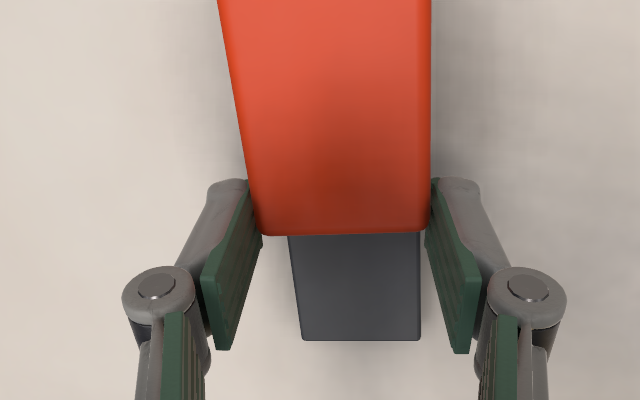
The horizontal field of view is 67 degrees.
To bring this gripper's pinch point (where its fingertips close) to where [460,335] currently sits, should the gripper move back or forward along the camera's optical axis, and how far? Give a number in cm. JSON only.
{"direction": "back", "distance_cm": 2.5}

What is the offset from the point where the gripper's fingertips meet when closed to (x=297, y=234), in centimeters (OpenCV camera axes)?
(-1.2, -0.1, 0.2)

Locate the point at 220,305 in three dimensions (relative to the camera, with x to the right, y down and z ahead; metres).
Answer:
(-0.023, 0.024, 0.110)

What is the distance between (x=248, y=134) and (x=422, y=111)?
4.4 cm

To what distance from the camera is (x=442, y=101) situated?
0.165 m

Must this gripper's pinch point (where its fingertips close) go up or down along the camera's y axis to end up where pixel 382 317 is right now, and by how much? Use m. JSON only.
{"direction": "down", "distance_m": 0.037}

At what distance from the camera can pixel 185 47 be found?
6.52 inches

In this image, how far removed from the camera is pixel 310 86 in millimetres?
118

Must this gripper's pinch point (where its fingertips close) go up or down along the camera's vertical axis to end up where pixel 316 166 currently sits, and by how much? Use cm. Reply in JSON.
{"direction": "up", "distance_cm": 1.9}

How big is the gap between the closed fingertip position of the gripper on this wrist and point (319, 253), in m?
0.049

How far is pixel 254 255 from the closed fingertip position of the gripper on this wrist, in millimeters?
27

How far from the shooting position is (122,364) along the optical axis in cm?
23.9

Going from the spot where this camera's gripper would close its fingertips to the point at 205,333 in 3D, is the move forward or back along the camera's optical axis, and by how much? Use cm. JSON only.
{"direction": "back", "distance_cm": 2.3}

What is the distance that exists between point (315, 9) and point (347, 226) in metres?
0.057

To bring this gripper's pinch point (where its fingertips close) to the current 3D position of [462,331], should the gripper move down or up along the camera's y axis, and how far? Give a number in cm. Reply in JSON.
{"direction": "down", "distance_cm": 1.9}

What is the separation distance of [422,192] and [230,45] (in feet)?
0.200

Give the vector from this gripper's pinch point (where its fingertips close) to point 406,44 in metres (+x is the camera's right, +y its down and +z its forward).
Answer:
(0.014, -0.046, -0.025)

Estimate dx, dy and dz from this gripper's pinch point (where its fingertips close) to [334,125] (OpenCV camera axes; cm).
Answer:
(-0.2, -2.9, -1.4)

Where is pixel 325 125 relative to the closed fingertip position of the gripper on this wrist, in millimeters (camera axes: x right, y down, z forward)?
(-5, -29, -14)

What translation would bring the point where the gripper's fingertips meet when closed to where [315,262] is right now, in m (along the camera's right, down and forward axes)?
(-0.008, 0.013, 0.049)
